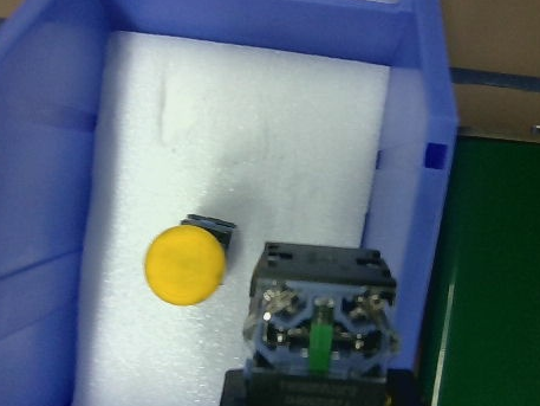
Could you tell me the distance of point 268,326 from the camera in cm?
13.2

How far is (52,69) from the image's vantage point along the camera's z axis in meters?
0.28

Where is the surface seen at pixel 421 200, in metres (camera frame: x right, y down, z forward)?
(0.062, -0.001, 0.224)

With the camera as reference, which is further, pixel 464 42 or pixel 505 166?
pixel 464 42

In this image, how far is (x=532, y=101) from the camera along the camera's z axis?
35.3 centimetres

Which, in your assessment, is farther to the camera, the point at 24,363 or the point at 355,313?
the point at 24,363

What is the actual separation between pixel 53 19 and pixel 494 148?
0.23 metres

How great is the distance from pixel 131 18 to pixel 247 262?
0.16m

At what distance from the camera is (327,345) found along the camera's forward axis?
0.424 ft

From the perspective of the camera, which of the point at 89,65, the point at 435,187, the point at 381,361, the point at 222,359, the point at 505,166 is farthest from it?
the point at 222,359

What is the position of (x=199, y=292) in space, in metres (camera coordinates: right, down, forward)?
(-0.033, 0.042, 0.257)

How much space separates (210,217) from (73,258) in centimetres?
8.5

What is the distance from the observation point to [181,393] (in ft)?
1.11

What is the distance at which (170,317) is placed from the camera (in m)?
0.34

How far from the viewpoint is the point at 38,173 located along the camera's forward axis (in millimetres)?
278

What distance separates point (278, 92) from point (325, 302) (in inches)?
8.55

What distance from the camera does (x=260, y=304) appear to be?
0.13 metres

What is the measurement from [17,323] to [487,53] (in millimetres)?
318

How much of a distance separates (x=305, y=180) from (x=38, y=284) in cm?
15.9

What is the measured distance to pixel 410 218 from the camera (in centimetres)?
22.7

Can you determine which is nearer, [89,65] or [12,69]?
[12,69]

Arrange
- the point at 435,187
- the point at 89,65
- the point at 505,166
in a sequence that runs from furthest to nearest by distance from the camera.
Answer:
the point at 89,65 → the point at 505,166 → the point at 435,187

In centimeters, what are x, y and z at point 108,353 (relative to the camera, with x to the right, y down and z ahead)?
(-10.0, 9.3, 33.8)
